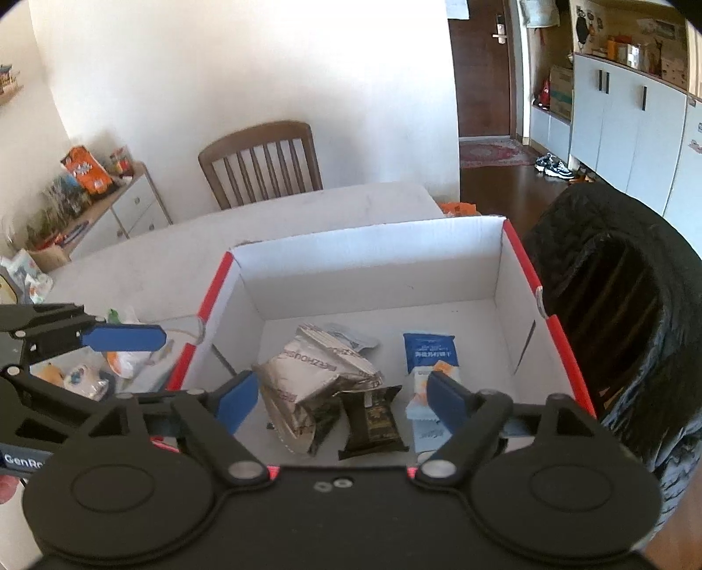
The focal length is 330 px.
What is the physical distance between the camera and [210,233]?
0.578 metres

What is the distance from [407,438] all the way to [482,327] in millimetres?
147

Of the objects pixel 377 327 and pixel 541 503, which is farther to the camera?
pixel 377 327

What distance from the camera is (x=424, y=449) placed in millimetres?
215

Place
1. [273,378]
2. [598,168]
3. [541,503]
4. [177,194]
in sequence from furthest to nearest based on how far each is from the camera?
1. [598,168]
2. [177,194]
3. [273,378]
4. [541,503]

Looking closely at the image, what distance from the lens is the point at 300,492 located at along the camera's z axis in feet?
0.161

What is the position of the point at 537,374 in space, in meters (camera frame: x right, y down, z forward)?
(0.146, 0.057, 0.212)

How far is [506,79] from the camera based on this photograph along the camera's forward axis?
2145 millimetres

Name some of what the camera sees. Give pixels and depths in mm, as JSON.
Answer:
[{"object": "box", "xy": [373, 267], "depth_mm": 321}, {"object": "wooden chair", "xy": [263, 166], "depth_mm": 1182}, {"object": "black jacket", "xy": [614, 285], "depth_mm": 450}]

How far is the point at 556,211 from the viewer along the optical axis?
20.23 inches

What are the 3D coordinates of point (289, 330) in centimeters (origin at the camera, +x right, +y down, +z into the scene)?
(-6.3, 3.5, 36.5)

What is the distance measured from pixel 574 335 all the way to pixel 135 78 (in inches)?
63.36

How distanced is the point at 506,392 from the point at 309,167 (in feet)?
3.488

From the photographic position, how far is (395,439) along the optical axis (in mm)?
230

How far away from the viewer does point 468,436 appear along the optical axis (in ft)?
0.220

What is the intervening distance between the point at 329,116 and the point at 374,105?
0.170 meters

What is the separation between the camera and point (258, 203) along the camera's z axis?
0.616 m

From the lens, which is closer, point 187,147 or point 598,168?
point 187,147
